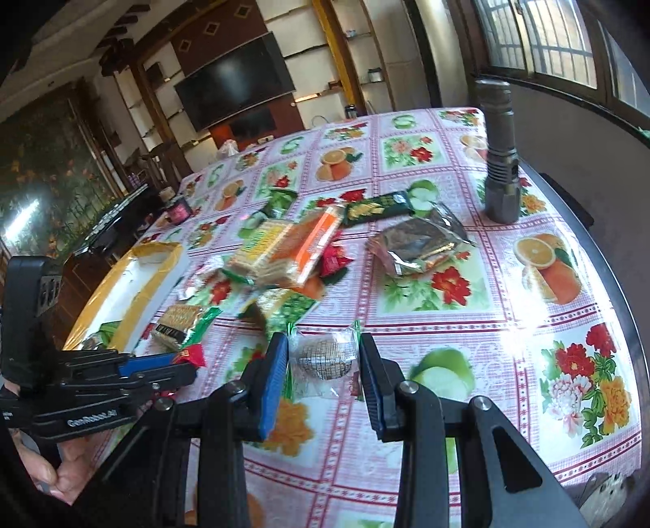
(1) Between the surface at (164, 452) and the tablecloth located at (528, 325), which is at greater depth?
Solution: tablecloth located at (528, 325)
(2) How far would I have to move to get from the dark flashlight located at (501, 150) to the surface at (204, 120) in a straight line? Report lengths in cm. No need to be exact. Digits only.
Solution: 283
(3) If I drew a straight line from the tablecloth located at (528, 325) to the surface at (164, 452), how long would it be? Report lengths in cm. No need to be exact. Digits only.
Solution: 22
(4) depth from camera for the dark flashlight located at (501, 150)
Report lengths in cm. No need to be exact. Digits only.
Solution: 17
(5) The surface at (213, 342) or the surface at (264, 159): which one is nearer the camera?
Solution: surface at (213, 342)
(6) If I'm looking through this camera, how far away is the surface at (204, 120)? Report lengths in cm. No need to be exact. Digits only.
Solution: 208
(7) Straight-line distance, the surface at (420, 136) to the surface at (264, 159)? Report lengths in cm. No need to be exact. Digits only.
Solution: 33
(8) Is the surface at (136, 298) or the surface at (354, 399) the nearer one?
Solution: surface at (354, 399)
